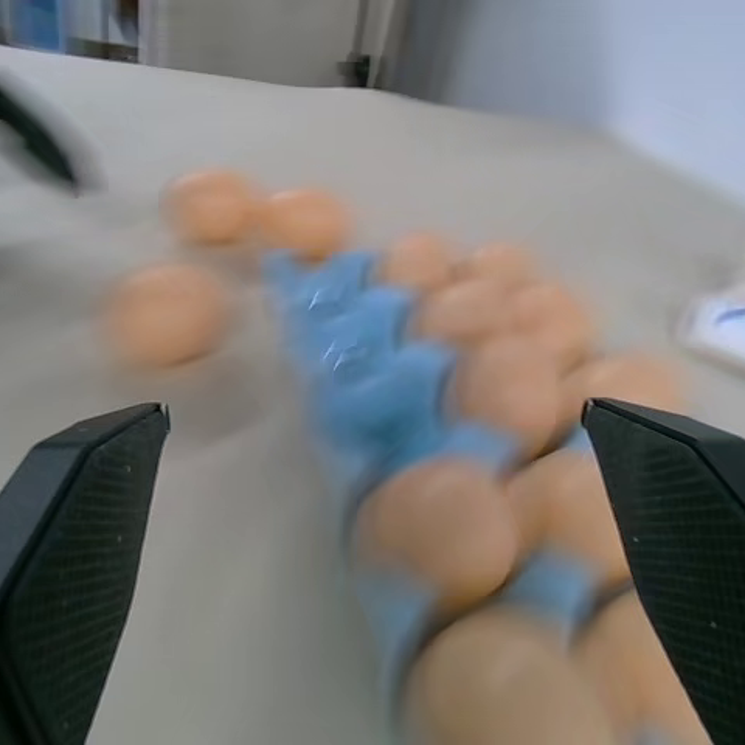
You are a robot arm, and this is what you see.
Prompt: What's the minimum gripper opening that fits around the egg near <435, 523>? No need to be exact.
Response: 4 centimeters.

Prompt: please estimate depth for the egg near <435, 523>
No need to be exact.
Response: 17 centimeters.

